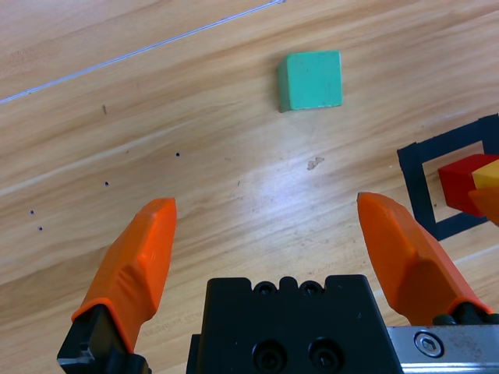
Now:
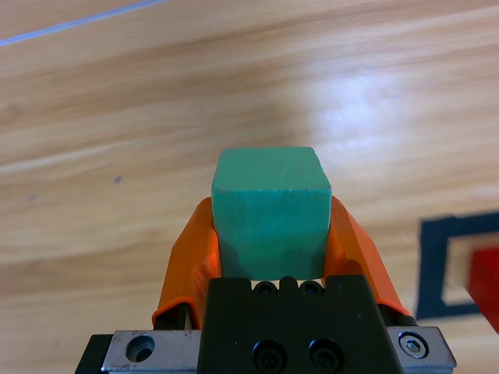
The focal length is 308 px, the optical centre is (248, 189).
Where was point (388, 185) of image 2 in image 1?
[368, 127]
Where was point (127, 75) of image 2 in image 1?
[186, 76]
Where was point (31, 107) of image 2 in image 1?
[116, 107]
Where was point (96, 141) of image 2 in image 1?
[162, 126]
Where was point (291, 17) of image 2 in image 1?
[286, 28]
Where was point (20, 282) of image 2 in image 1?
[83, 279]
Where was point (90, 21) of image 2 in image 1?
[163, 45]
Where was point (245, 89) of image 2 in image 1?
[264, 74]
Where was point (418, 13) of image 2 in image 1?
[355, 18]
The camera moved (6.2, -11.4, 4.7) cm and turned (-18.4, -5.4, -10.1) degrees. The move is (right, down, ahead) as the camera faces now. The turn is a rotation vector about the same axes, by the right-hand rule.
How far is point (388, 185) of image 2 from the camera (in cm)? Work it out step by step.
Same point in image 1: (368, 127)
Lens distortion: small
Corrected for the turn = (368, 127) rotated by (18.4, 5.4, 10.1) degrees = (440, 38)
Shift in y = 38 - 185 = -147 px
Pixels from centre = 38 - 189 = -151 px
Depth = (focal length · move down - pixels from centre · move ahead) / shift = (308 · (-11.4) - (-151) · 4.7) / (-147) = (-3511.2 - (-709.7)) / (-147) = -2801.5 / (-147) = 19.1 cm
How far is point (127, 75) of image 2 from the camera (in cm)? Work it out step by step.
Same point in image 1: (186, 76)
Lens distortion: small
Corrected for the turn = (186, 76) rotated by (18.4, 5.4, 10.1) degrees = (241, -63)
Shift in y = -63 - 75 = -138 px
Pixels from centre = -63 - 189 = -252 px
Depth = (focal length · move down - pixels from centre · move ahead) / shift = (308 · (-11.4) - (-252) · 4.7) / (-138) = (-3511.2 - (-1184.4)) / (-138) = -2326.8 / (-138) = 16.9 cm
